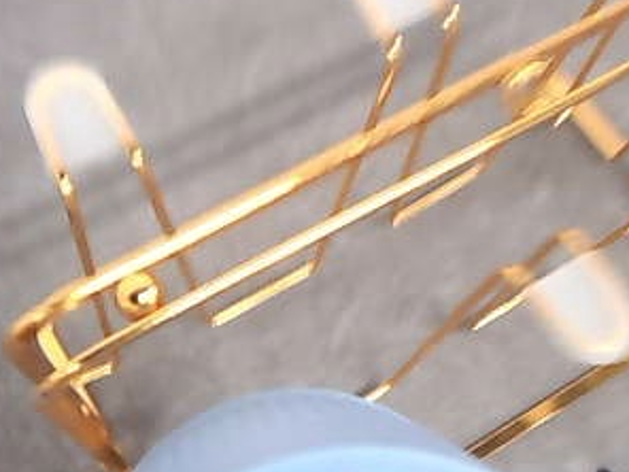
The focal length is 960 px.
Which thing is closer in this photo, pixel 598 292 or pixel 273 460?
pixel 273 460

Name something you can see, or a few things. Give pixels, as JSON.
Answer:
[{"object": "rack", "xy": [428, 164]}]

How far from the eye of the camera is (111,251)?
0.363 m

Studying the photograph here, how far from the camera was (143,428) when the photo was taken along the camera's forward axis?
339mm

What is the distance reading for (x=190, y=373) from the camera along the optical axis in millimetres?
348

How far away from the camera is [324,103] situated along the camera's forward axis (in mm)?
393

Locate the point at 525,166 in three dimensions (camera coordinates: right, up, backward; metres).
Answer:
(0.085, 0.028, -0.389)

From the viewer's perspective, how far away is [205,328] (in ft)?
1.163

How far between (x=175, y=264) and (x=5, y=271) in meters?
0.061

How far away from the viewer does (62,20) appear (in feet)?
1.301

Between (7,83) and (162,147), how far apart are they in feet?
0.215

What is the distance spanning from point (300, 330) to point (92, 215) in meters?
0.090

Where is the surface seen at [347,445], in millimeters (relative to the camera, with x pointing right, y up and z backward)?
(3, -20, -90)

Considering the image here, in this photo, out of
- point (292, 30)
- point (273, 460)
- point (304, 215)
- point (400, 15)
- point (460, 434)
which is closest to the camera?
point (273, 460)

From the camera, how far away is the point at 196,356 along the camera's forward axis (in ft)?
1.150

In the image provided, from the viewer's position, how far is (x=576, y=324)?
21.0 centimetres

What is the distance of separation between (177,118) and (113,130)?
0.543 ft

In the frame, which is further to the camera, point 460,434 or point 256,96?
point 256,96
